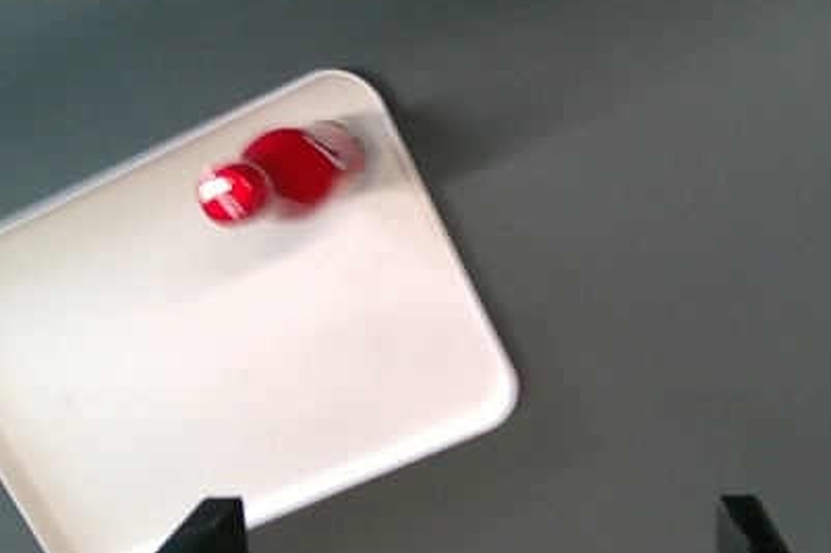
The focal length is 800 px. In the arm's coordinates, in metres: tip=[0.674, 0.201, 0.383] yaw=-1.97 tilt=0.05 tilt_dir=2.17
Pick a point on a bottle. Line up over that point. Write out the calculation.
Bottle: at (276, 175)
Where the gripper would land: (528, 215)
Error right in the picture ≈ -0.143 m
Error up in the picture ≈ 0.038 m
Picture right, in the arm's axes = (cos(yaw), sin(yaw)) = (cos(-1.97), sin(-1.97)) = (-0.389, -0.921)
Picture up, in the arm's axes = (-sin(yaw), cos(yaw)) = (0.921, -0.389)
Move = error right × picture right + error up × picture up = -0.143 × (-0.389, -0.921) + 0.038 × (0.921, -0.389) = (0.091, 0.117) m
New position = tip + move = (0.674, 0.201) + (0.091, 0.117) = (0.765, 0.318) m
Length of the move = √(0.091² + 0.117²) = 0.148 m
Lined up to begin with (within 0.02 m)? 0.148 ≥ 0.02, so no
